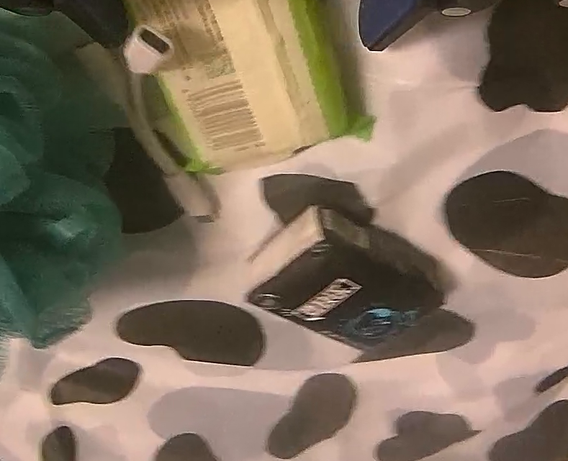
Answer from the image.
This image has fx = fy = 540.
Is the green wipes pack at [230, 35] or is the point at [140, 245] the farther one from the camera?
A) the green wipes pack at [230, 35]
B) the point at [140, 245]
B)
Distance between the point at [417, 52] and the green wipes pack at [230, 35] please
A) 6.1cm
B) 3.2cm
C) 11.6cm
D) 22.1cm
A)
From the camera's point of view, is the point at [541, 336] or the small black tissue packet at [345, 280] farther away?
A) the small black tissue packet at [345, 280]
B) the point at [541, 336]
B)
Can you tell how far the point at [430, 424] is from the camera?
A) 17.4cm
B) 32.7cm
B)
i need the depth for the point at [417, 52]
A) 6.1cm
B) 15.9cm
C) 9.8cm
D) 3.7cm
B)
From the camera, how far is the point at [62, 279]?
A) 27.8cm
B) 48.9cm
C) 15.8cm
C)
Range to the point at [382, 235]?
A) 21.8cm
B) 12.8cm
A)
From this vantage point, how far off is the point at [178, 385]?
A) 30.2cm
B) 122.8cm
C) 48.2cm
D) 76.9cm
A)
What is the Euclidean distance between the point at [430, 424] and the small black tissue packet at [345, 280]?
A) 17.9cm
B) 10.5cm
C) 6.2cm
A)
